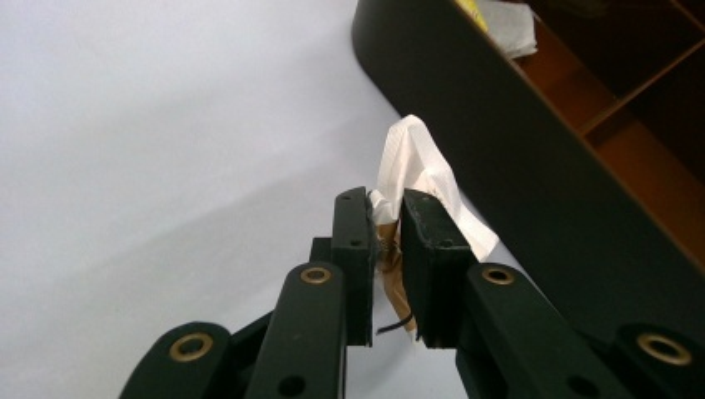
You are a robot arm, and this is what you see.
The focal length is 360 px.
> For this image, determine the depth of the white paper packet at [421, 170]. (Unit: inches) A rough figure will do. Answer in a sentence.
The white paper packet at [421, 170] lies at roughly 4 in from the camera.
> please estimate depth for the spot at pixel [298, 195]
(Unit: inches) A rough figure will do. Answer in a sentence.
Along the camera's viewing axis, the spot at pixel [298, 195] is 6 in out.
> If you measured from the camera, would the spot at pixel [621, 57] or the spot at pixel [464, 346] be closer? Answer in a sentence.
Between the spot at pixel [621, 57] and the spot at pixel [464, 346], the one that comes first in depth is the spot at pixel [464, 346].
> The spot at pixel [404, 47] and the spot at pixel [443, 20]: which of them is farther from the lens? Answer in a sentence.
Comparing the spot at pixel [404, 47] with the spot at pixel [443, 20], the object at greater depth is the spot at pixel [404, 47].
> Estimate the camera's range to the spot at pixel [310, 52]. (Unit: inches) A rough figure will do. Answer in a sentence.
In camera coordinates, the spot at pixel [310, 52] has a depth of 7 in.
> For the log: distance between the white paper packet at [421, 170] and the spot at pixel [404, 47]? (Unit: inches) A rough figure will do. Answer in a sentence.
In the real scene, the white paper packet at [421, 170] and the spot at pixel [404, 47] are separated by 3 in, point to point.
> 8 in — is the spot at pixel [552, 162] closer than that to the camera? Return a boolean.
true
